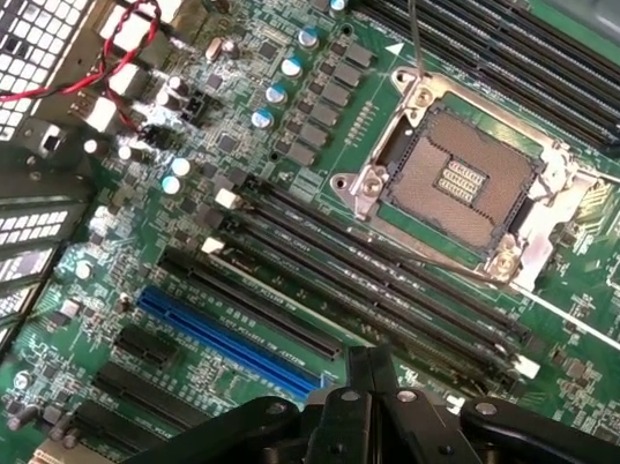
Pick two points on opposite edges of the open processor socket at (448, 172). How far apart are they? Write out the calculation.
True size ≈ 8.7 cm
Edge pixels: (382, 135), (553, 233)
Size in the image = √((553 − 382)² + (233 − 135)²) = 197 px
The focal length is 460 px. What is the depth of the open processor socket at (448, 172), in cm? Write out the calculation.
Depth = focal length × true size ÷ size in the image = 460 × 8.7 ÷ 197 = 20.3 cm
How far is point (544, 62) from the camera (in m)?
0.204
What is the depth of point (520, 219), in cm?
20.9
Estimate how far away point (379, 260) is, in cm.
20.5
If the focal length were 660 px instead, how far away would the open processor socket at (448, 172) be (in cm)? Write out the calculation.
Depth = focal length × true size ÷ size in the image = 660 × 8.7 ÷ 197 = 29.1 cm
